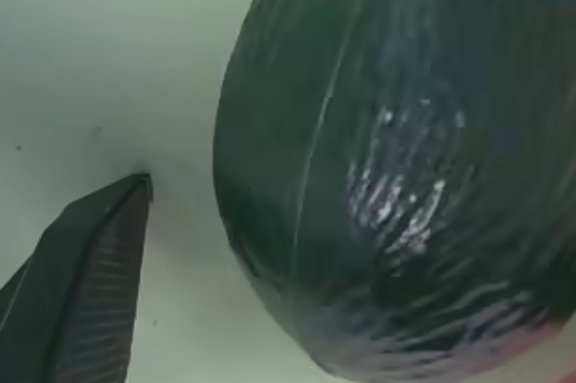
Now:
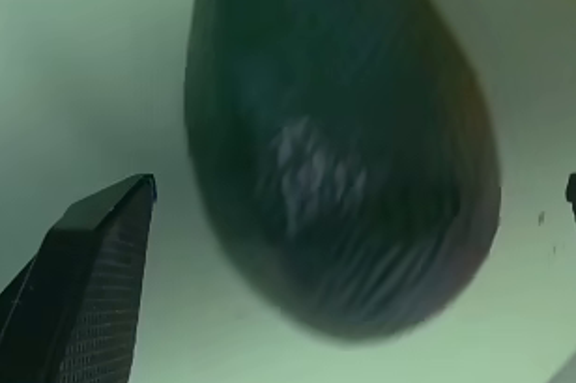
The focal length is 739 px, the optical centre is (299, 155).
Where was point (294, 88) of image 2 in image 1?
moved
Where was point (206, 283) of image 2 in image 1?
[80, 57]
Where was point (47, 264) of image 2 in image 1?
on the gripper
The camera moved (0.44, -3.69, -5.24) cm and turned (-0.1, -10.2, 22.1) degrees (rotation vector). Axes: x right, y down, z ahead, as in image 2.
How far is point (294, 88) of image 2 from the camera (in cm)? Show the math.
In image 1: it moved, so can't triangulate
Estimated depth ≈ 11.0 cm
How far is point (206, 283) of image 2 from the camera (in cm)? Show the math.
In image 1: (80, 57)
Lens distortion: small
With the camera's turn undone = (80, 57) rotated by (0.1, 10.2, -22.1) degrees = (194, 121)
Shift in y = 121 - 283 = -162 px
Pixels from centre = 121 - 155 = -34 px
Depth = (focal length * move down - pixels from centre * move ahead) / shift = (739 * (-3.69) - (-34) * (-5.24)) / (-162) = (-2726.91 - 178.16) / (-162) = -2905.07 / (-162) = 17.9 cm
